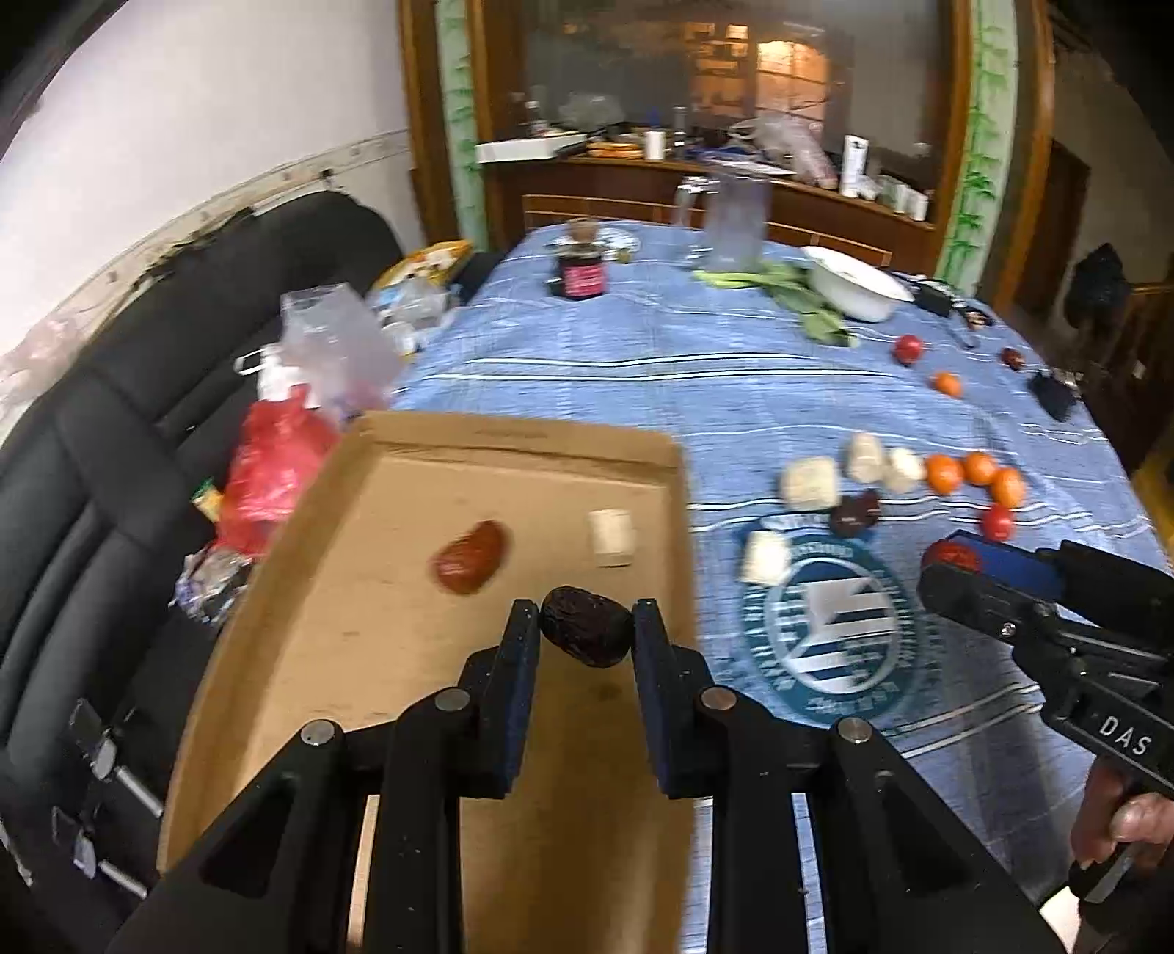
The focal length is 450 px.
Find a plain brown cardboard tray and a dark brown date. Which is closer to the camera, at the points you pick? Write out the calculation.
Plain brown cardboard tray: at (412, 602), depth: about 21.4 cm
Dark brown date: at (588, 635), depth: about 11.2 cm
Comparison: 11.2 < 21.4
Closer: dark brown date
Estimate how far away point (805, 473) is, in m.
0.250
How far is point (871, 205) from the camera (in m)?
0.734
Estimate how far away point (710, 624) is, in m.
0.218
